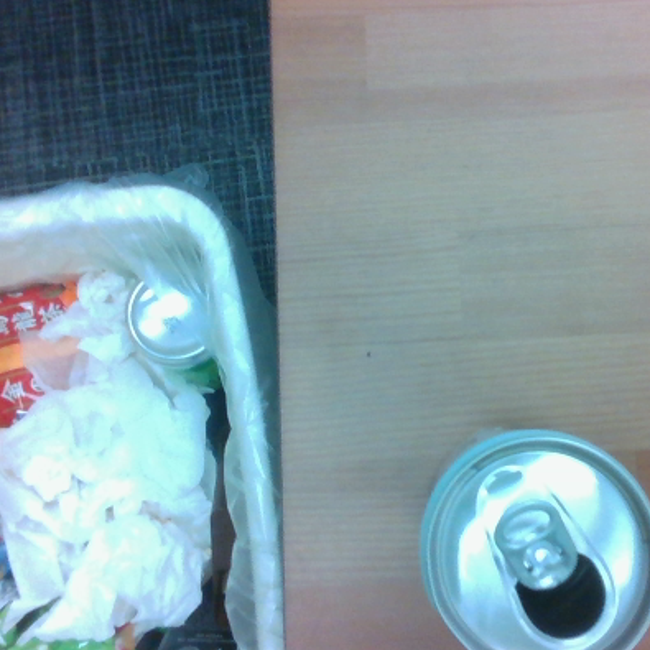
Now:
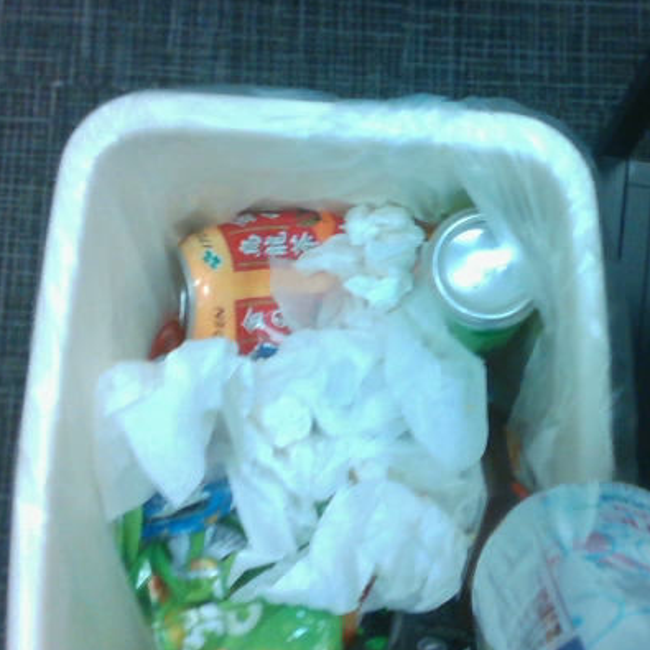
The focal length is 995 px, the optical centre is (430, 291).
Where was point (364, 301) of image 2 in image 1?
[96, 358]
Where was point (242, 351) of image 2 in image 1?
[1, 421]
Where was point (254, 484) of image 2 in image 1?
[27, 539]
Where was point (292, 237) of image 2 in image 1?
[39, 310]
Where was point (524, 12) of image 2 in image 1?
hidden
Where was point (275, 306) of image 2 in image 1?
[30, 375]
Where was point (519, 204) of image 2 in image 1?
[172, 261]
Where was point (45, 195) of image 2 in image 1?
out of view
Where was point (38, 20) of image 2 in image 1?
out of view
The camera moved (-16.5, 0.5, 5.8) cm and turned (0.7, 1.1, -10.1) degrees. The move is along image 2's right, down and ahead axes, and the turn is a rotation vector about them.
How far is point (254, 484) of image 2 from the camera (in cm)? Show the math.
Same point in image 1: (27, 539)
Lens distortion: small
With the camera's turn undone = (27, 539) rotated by (-0.7, -1.1, 10.1) degrees = (-35, 477)
Shift in x = -35 − 254 = -289 px
Pixels from centre = -35 − 430 = -465 px
Depth = (focal length × move right − pixels from centre × move ahead) ÷ shift = (995 × (-16.5) − (-465) × 5.8) ÷ (-289) = (-16417.5 − (-2697)) ÷ (-289) = -13720.5 ÷ (-289) = 47.5 cm
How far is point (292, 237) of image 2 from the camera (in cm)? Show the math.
Same point in image 1: (39, 310)
Lens distortion: small
With the camera's turn undone = (39, 310) rotated by (-0.7, -1.1, 10.1) degrees = (19, 251)
Shift in x = 19 − 292 = -273 px
Pixels from centre = 19 − 430 = -411 px
Depth = (focal length × move right − pixels from centre × move ahead) ÷ shift = (995 × (-16.5) − (-411) × 5.8) ÷ (-273) = (-16417.5 − (-2383.8)) ÷ (-273) = -14033.7 ÷ (-273) = 51.4 cm
